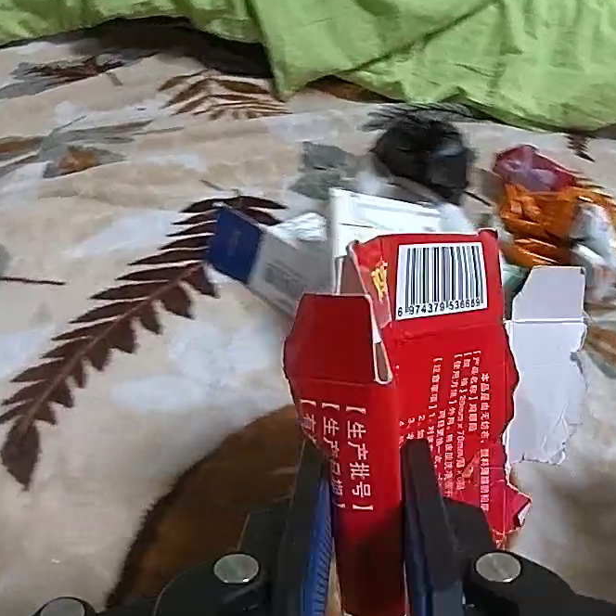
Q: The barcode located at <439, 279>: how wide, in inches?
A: 0.6 in.
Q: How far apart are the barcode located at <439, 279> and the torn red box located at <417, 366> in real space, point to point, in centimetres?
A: 2.0 cm.
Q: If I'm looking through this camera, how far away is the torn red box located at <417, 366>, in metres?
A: 0.119 m.
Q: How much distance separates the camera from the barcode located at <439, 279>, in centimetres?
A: 12.6 cm.
